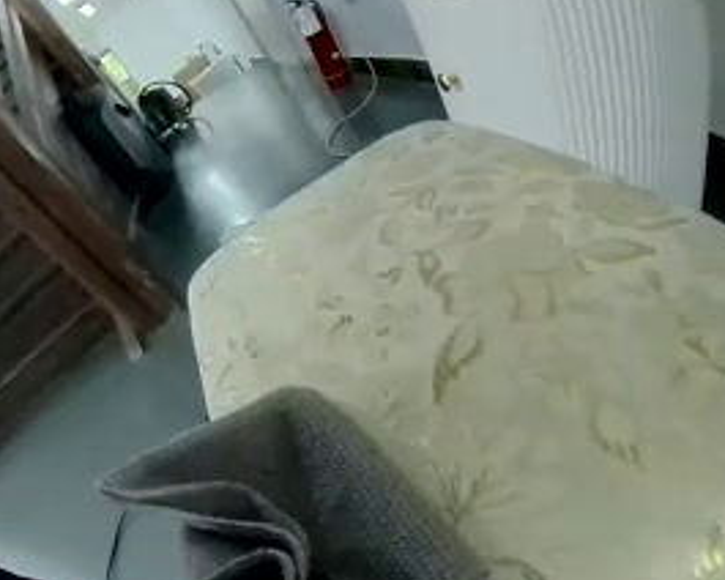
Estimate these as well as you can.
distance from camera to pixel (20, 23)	71.6 inches
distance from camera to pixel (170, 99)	129.0 inches
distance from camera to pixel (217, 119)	109.6 inches
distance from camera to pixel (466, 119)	22.2 inches
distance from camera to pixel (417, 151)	11.0 inches
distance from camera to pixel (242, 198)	61.1 inches
